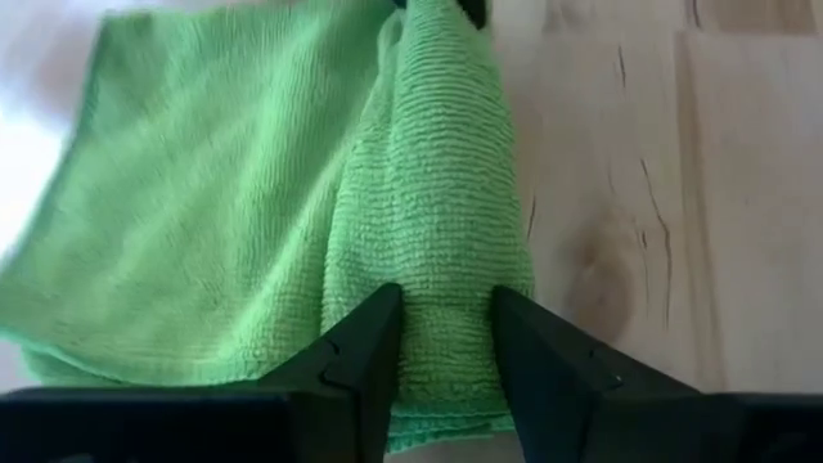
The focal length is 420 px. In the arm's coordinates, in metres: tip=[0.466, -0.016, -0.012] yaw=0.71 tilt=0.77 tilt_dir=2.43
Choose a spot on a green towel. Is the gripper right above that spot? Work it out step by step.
Green towel: pixel (284, 178)
Spot straight below the gripper: (453, 307)
Gap right in the picture ≈ -0.055 m
Gap up in the picture ≈ 0.048 m
Picture right, in the arm's axes = (cos(yaw), sin(yaw)) = (cos(0.71), sin(0.71)) = (0.758, 0.652)
Picture up, in the arm's axes = (-sin(yaw), cos(yaw)) = (-0.652, 0.758)
Move = gap right × picture right + gap up × picture up = -0.055 × (0.758, 0.652) + 0.048 × (-0.652, 0.758) = (-0.073, 0.001) m
New position = tip + move = (0.466, -0.016) + (-0.073, 0.001) = (0.393, -0.015) m
Distance to move = √((-0.073)² + 0.001²) = 0.073 m
Lined up (within 0.02 m)? 0.073 ≥ 0.02, so no
